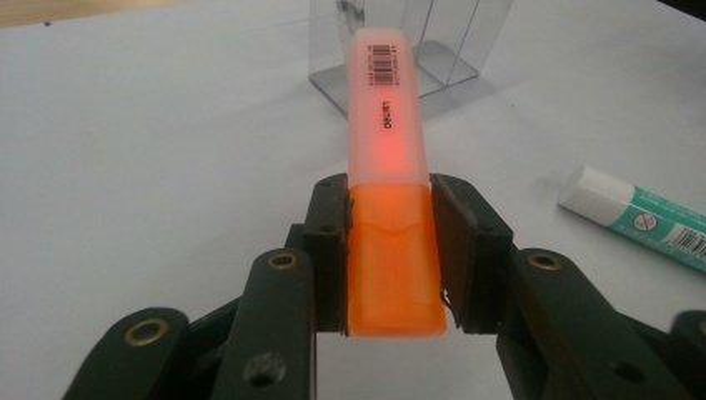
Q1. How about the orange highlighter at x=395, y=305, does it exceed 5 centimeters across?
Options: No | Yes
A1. No

